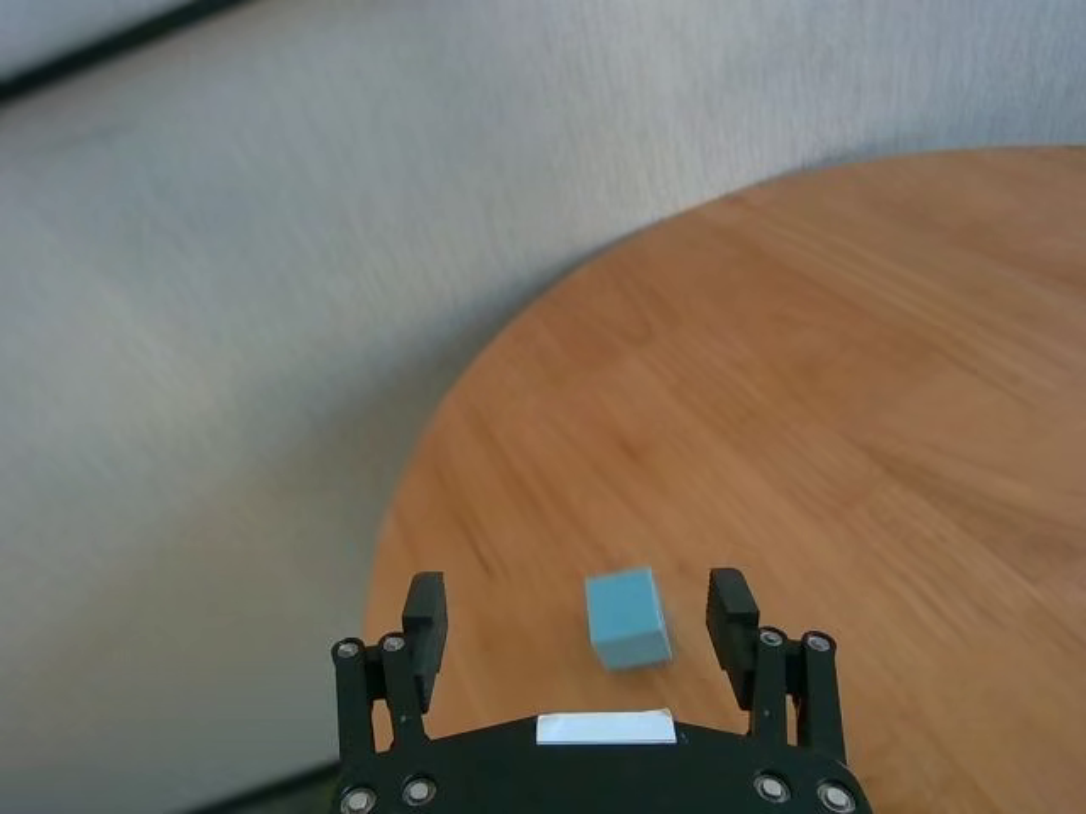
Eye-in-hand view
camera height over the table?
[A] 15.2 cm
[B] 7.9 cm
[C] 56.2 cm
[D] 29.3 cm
[D]
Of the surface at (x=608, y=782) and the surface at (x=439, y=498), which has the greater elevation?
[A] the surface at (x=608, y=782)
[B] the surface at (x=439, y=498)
[A]
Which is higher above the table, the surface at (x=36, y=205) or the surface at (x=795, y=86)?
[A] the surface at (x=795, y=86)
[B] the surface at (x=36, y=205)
[B]
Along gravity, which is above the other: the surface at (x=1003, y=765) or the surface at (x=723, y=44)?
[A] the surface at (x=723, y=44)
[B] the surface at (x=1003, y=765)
[A]
